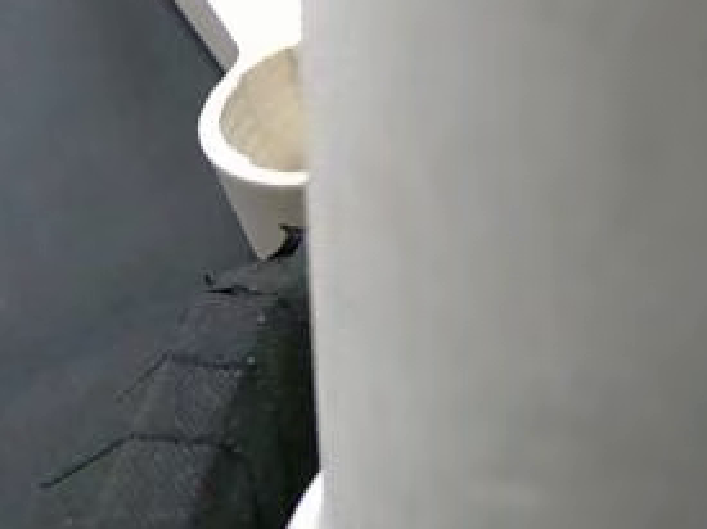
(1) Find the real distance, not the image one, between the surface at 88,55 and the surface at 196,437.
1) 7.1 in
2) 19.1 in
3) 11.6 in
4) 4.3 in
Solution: 3
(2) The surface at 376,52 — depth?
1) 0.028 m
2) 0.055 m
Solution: 2
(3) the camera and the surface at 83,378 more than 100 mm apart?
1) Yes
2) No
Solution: 1
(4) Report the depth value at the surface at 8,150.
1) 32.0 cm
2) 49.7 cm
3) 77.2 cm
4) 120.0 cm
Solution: 1
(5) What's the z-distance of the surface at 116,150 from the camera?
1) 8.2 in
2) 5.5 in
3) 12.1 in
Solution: 3
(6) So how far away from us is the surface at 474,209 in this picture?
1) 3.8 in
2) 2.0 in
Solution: 2
